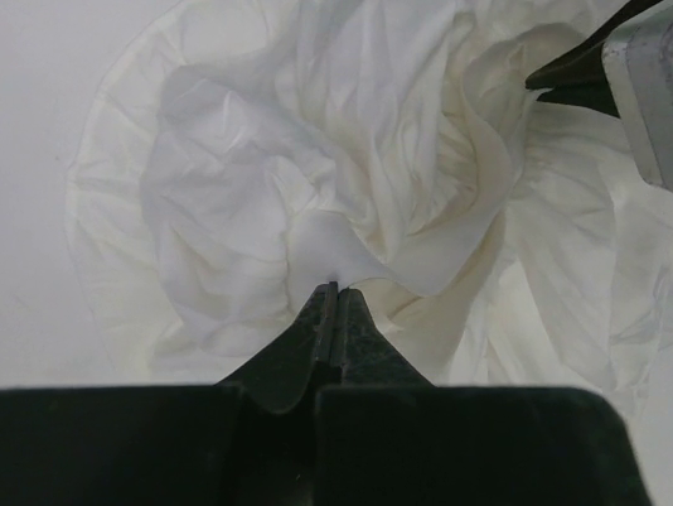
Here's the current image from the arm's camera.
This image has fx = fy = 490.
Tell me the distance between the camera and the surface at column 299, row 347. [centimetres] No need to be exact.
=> It's roughly 10 cm from the lens.
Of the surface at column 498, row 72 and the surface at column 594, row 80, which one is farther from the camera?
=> The surface at column 498, row 72 is the farther one.
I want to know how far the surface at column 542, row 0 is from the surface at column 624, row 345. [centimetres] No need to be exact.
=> Just about 21 cm.
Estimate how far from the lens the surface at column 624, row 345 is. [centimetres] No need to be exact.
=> It's roughly 29 cm from the lens.
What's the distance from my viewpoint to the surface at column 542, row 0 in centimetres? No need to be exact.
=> I'd say 25 cm.
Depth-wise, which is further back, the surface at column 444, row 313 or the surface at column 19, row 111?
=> The surface at column 19, row 111 is the farther one.
